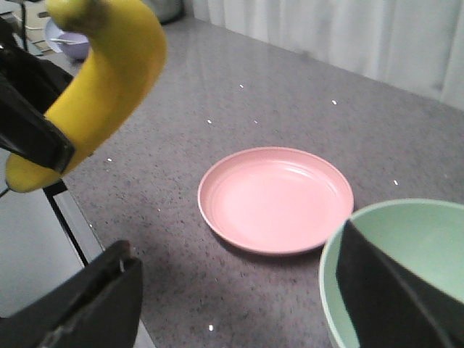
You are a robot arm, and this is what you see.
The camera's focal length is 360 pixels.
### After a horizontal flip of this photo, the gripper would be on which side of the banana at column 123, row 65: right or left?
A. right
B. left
B

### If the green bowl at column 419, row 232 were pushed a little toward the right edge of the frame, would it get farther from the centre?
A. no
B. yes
B

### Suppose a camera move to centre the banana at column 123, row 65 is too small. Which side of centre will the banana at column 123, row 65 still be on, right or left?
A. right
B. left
B

